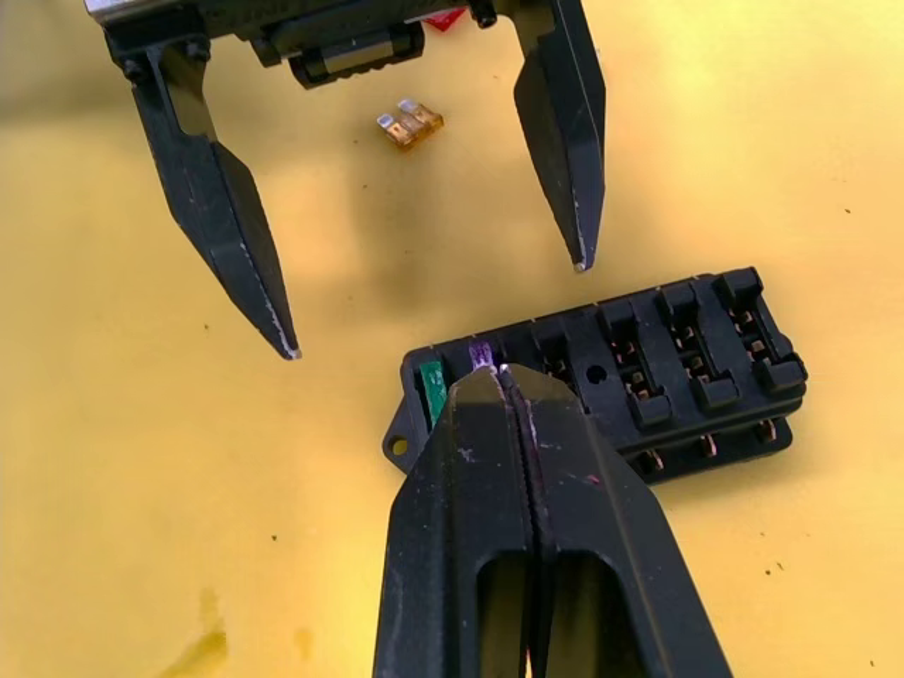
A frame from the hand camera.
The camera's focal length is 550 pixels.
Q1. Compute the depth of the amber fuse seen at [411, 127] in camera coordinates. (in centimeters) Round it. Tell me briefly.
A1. In this image, the depth of the amber fuse seen at [411, 127] is roughly 18 centimeters.

